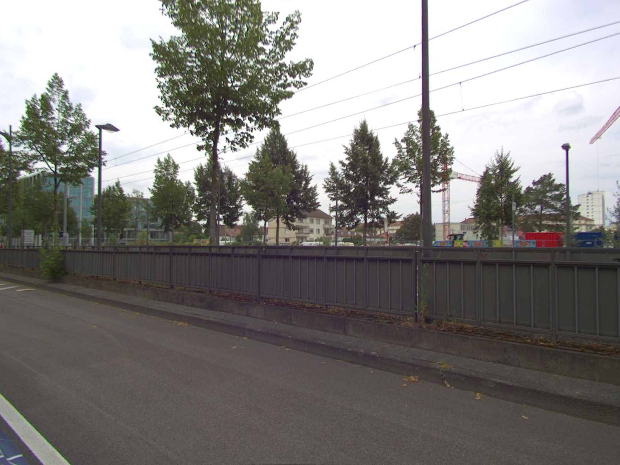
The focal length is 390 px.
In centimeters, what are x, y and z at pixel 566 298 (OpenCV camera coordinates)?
(253, 63, 395)

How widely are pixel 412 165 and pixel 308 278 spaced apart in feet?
44.5

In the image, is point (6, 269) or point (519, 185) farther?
point (519, 185)

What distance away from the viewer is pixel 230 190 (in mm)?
44829

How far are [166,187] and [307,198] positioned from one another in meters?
13.8

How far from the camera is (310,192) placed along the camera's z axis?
37.9 meters

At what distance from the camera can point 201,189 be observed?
140 ft

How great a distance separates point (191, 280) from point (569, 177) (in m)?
13.8

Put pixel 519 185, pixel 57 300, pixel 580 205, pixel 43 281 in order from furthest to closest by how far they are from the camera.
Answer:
pixel 580 205
pixel 519 185
pixel 43 281
pixel 57 300

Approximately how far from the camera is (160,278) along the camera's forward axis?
28.2ft

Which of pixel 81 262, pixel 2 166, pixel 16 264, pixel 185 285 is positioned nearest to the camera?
pixel 185 285

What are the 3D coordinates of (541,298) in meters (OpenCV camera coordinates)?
(2.36, 0.65, 4.09)

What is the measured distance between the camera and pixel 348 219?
33283 millimetres

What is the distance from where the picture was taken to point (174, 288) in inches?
330

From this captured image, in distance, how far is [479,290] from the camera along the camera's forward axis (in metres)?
4.45

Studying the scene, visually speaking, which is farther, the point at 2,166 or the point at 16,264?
the point at 2,166

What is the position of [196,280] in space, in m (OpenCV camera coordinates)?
(-2.31, 0.95, 7.77)

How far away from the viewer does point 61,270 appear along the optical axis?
1247cm

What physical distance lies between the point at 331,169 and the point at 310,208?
6431 millimetres

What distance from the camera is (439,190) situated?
55.7ft

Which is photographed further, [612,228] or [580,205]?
[580,205]

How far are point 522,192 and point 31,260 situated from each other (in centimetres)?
2676

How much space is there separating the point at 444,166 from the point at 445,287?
1331 cm
